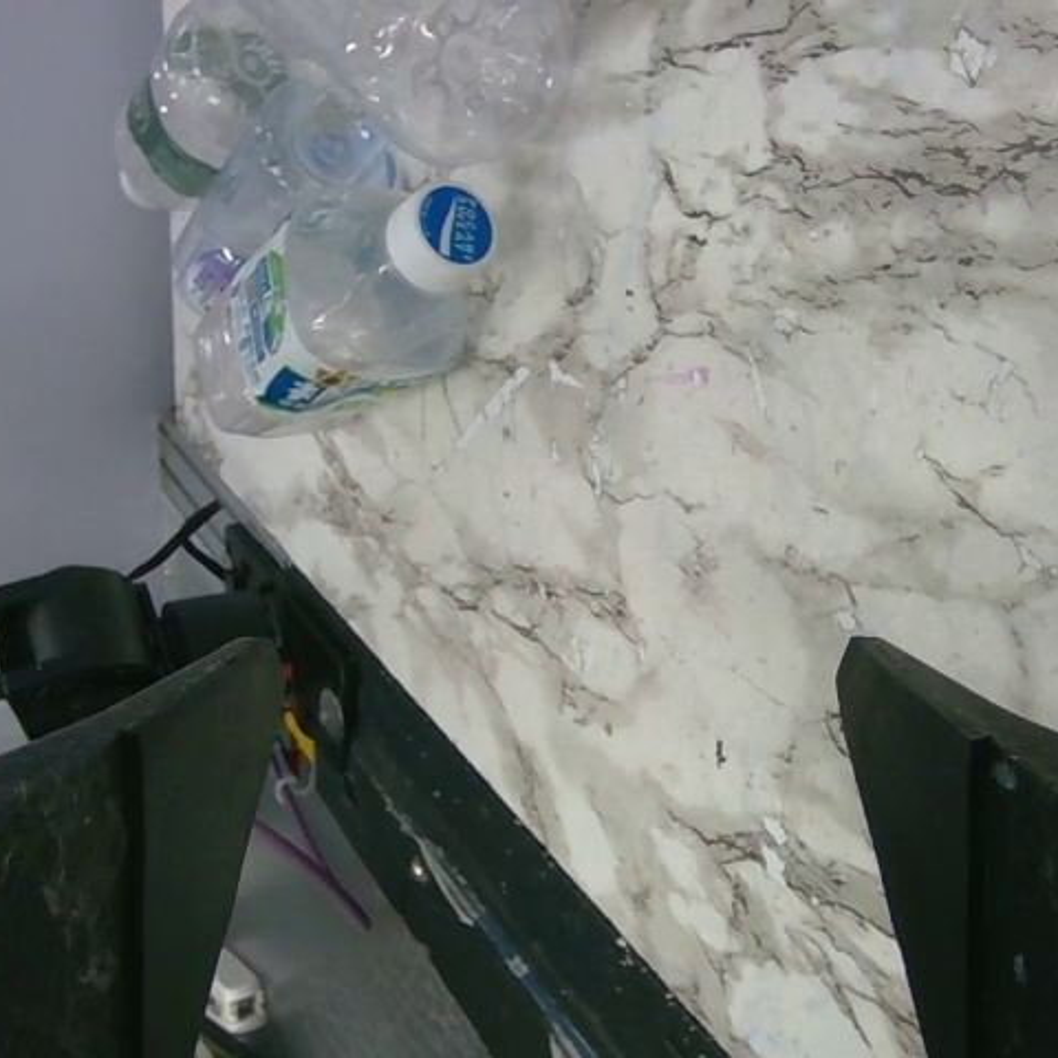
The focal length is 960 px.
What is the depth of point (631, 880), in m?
0.320
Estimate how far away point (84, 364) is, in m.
0.705
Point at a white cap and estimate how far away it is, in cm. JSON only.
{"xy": [437, 236], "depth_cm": 28.6}
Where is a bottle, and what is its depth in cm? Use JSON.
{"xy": [333, 325], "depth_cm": 31.6}
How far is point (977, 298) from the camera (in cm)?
19.2
